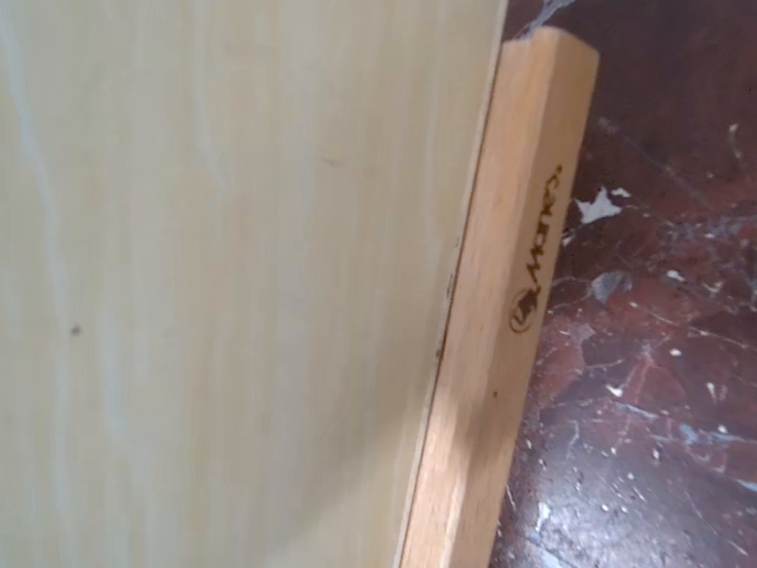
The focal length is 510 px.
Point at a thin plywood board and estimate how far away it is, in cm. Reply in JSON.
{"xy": [91, 99], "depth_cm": 7.6}
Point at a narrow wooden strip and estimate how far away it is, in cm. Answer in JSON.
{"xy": [549, 64], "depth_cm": 10.8}
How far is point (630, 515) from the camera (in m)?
0.169
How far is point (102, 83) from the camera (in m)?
0.076
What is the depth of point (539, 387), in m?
0.177
